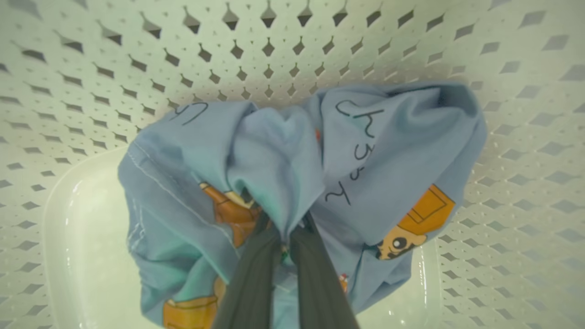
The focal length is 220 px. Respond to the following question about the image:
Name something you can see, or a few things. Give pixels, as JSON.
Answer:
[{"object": "light-blue clothes", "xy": [388, 151]}, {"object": "cream perforated basket", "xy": [274, 45]}]

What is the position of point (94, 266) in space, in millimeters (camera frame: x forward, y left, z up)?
(110, 101, -56)

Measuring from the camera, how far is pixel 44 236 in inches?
4.18

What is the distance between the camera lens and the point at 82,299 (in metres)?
0.108

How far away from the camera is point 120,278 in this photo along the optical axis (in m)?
0.112

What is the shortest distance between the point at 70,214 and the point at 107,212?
1.8 cm

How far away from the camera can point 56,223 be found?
0.353 ft

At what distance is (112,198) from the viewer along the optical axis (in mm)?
114

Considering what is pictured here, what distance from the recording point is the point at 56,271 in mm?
107

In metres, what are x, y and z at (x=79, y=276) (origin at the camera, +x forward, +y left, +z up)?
(0.108, 0.109, -0.061)

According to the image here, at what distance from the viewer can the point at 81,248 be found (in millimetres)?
110

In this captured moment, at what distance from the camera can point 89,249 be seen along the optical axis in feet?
0.361
